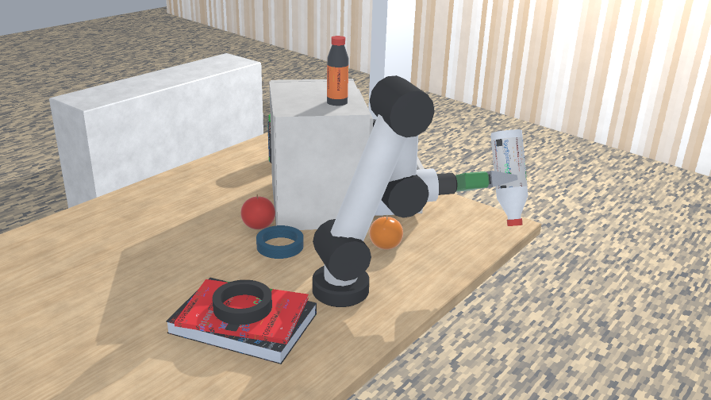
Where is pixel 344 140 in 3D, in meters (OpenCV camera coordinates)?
(-0.023, -0.126, 1.490)

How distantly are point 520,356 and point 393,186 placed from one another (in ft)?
3.549

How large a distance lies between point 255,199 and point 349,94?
32.1cm

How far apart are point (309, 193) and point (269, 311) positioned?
1.224ft

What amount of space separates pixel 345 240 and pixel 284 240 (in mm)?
299

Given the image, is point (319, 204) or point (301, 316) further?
point (319, 204)

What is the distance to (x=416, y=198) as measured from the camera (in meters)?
1.316

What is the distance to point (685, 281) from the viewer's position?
8.357 feet

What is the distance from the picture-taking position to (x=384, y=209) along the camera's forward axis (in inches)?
63.28

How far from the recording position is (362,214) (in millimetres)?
1261

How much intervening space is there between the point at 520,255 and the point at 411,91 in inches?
64.91

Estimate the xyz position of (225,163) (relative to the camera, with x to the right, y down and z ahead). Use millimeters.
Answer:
(-349, -97, 1884)

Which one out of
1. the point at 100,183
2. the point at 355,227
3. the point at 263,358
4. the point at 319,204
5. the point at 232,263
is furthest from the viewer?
the point at 100,183

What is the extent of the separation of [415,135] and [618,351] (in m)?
1.333

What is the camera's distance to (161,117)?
2803 mm

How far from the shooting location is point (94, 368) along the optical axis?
114.3 cm

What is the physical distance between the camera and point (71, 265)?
1416 mm

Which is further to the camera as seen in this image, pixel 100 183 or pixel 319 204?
pixel 100 183

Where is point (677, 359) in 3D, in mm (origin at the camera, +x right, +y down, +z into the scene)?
(987, 490, 2149)

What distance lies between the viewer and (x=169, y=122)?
2.843 m

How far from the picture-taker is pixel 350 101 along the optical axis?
5.078 feet

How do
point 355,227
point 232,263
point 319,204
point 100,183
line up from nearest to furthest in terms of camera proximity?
point 355,227
point 232,263
point 319,204
point 100,183
